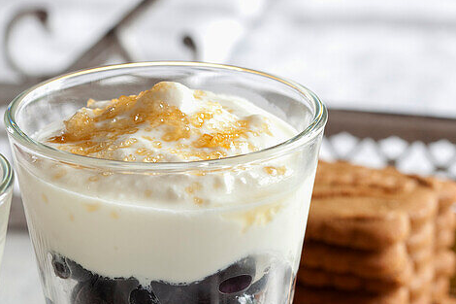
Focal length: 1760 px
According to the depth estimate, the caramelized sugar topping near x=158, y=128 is 37.6 cm from the camera.
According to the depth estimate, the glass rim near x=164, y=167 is 35.5 cm from the camera.
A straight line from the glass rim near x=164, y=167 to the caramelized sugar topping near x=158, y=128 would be 2.3 cm long.
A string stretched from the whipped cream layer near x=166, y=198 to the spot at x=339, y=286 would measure 13.0 cm.
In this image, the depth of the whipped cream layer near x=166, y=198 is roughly 35.9 cm.
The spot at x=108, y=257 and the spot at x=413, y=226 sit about 14.1 cm from each other.
